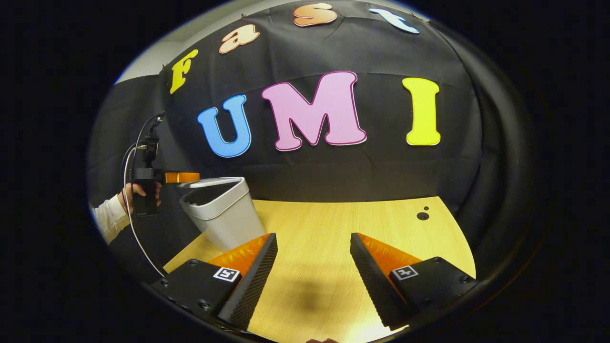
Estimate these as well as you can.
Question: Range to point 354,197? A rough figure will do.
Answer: 0.66 m.

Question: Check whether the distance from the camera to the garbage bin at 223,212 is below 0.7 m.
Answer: Yes.

